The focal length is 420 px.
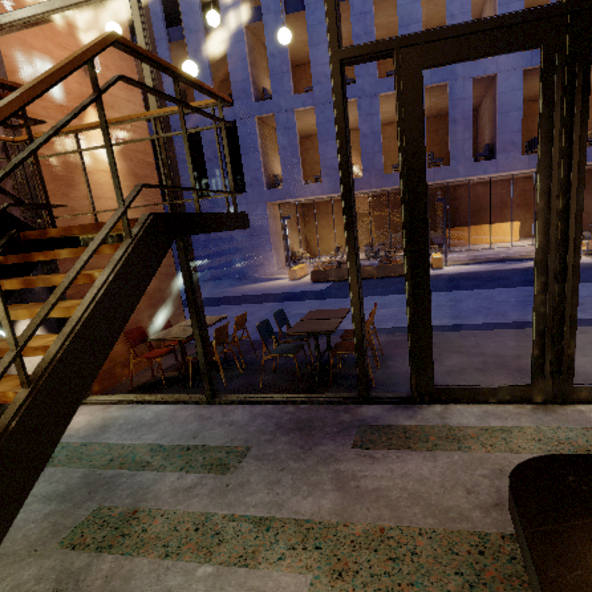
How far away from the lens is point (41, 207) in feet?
13.3

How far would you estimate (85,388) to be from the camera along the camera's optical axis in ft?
7.87

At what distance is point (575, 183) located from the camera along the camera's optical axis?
12.5 feet

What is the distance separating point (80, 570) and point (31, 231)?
2515 millimetres

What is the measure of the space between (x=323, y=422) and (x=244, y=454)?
0.93 m

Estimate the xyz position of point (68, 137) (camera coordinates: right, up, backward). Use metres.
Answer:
(-3.15, 2.17, -6.39)

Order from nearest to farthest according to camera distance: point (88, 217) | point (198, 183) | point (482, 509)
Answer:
point (482, 509), point (88, 217), point (198, 183)

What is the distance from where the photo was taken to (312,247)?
2934 cm

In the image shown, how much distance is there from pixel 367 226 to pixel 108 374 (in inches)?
923

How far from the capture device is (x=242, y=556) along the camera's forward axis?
2.72 meters

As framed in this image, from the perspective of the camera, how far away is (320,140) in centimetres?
2112

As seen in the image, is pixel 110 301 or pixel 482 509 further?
pixel 482 509

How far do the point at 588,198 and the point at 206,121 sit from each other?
2154 centimetres

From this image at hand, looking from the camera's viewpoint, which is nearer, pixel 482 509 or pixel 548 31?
pixel 482 509

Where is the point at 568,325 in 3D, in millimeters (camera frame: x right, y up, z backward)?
(2684, -303, -4007)

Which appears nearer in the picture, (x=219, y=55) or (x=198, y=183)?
(x=219, y=55)

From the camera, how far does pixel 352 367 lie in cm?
614

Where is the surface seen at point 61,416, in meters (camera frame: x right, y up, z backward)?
(-1.21, -0.63, -2.23)

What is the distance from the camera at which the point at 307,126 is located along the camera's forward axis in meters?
25.2

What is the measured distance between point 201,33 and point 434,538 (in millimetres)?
24294

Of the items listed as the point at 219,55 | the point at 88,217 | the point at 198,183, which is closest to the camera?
the point at 88,217

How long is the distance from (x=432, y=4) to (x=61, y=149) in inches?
836

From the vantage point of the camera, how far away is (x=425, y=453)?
365cm
